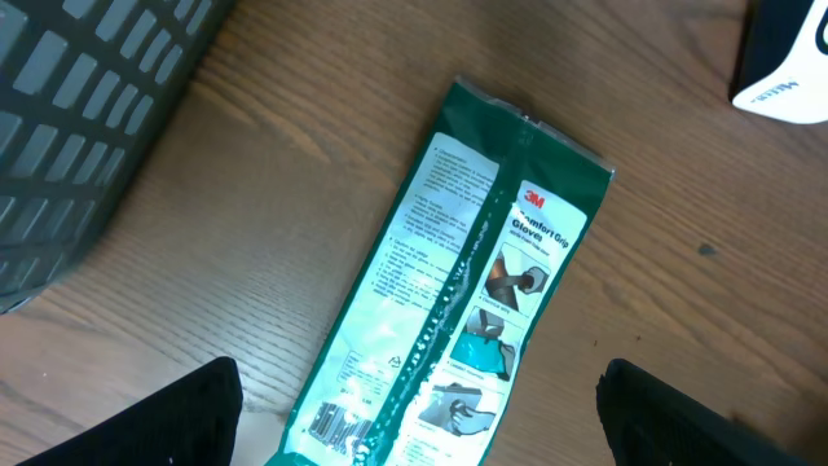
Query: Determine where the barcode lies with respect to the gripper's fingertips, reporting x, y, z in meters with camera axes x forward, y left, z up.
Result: 0.185, 0.050, -0.097
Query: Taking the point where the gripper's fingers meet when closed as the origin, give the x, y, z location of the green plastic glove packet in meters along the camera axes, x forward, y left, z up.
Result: 0.186, 0.009, -0.082
